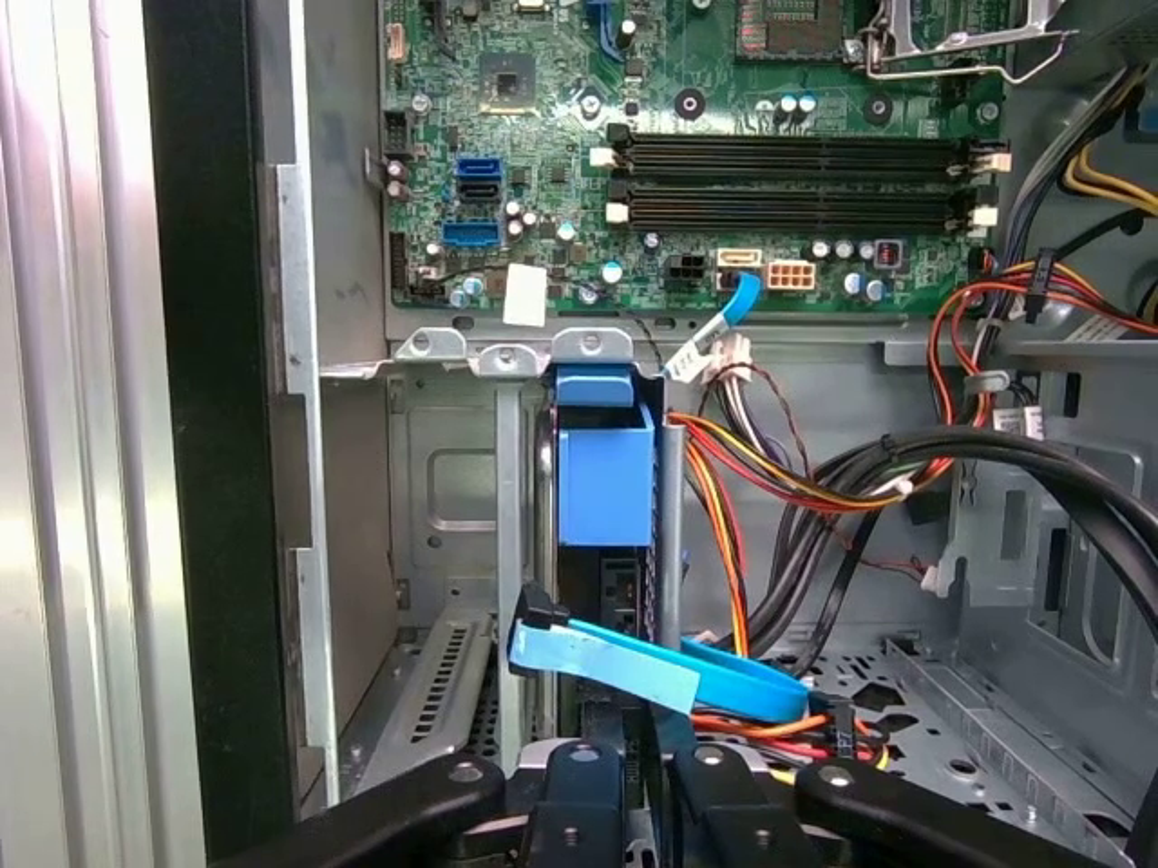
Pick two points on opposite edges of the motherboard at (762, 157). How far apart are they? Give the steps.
True size ≈ 24.6 cm
Edges: (382, 157), (1006, 157)
Size in the image = 1006 − 382 = 624 px
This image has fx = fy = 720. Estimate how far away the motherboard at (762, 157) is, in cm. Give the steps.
Distance from the camera = focal length × true size ÷ size in the image = 720 × 24.6 ÷ 624 = 28.4 cm
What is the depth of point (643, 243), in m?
0.29
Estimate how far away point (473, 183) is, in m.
0.29
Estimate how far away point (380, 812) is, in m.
0.10
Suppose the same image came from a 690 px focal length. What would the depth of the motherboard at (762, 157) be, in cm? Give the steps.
Distance from the camera = focal length × true size ÷ size in the image = 690 × 24.6 ÷ 624 = 27.2 cm
